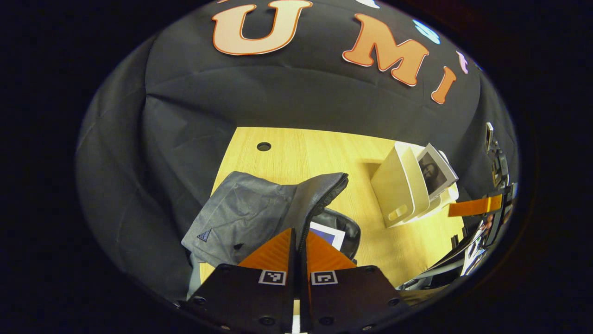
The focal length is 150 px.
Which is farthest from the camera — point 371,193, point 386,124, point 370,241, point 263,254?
point 386,124

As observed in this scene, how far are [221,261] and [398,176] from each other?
548mm

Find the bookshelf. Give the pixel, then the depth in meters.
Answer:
(398, 190), 0.367 meters

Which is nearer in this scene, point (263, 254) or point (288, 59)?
point (263, 254)

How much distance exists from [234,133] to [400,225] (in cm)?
85.2

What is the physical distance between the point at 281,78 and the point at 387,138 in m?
0.71

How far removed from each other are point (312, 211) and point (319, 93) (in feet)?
1.83

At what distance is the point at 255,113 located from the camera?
593 millimetres

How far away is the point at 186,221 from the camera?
28.21 inches

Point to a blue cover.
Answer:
(330, 234)

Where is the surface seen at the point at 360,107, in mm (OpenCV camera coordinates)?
(299, -327, 582)

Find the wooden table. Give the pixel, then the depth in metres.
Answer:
[301, 153], 0.584 metres

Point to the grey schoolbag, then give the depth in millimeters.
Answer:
[245, 213], 350 millimeters

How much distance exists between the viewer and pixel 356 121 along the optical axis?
659mm

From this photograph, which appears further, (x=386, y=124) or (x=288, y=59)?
(x=386, y=124)

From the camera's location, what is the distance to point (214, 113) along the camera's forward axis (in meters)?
0.55

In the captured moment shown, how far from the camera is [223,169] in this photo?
48.7 cm

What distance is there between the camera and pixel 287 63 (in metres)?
0.40

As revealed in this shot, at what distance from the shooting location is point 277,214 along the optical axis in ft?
1.18

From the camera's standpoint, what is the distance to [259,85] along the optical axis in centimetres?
46.9

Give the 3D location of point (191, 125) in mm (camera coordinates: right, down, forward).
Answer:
(-511, -250, 568)
